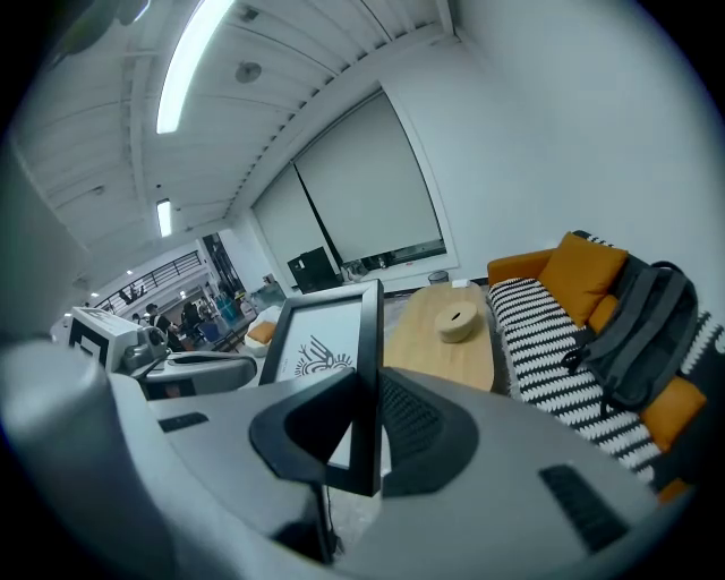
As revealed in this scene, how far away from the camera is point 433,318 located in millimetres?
903

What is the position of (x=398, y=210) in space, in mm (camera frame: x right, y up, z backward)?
(384, 956, -1980)

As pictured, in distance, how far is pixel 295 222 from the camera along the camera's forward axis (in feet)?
9.552

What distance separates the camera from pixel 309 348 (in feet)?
0.440

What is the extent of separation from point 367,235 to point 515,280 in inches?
74.11

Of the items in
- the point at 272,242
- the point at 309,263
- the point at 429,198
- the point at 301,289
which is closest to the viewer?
the point at 429,198

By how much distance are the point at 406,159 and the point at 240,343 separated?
4241 mm

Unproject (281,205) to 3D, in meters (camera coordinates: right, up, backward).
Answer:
(-1.634, 1.571, -2.887)

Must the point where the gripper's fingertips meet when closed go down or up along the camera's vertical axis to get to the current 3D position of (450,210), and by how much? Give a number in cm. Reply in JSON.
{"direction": "up", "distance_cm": 85.7}

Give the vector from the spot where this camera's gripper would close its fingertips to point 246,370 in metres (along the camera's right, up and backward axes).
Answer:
(-0.108, -0.027, -0.027)

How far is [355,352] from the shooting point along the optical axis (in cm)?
12.1

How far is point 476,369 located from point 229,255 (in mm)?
6538

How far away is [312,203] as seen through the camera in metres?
2.590

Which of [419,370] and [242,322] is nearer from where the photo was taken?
[419,370]

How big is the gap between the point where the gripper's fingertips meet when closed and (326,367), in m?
0.031

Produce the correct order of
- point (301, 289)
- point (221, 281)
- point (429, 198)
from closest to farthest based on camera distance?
point (429, 198)
point (301, 289)
point (221, 281)

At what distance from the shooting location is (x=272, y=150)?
6.832 feet

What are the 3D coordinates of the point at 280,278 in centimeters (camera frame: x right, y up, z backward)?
(-202.4, 22.4, -374.0)

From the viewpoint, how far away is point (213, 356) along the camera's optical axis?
0.477 feet

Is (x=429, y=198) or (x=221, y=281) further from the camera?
(x=221, y=281)

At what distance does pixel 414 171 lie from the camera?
1673mm

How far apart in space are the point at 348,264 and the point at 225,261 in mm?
4942

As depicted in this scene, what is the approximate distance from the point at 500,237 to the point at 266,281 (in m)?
4.514

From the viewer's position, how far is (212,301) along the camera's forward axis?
4325 millimetres

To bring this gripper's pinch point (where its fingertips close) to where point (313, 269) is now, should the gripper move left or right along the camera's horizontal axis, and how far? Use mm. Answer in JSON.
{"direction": "left", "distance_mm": 679}

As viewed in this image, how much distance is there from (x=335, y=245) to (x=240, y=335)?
296.4cm

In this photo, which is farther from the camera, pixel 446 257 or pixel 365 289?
pixel 446 257
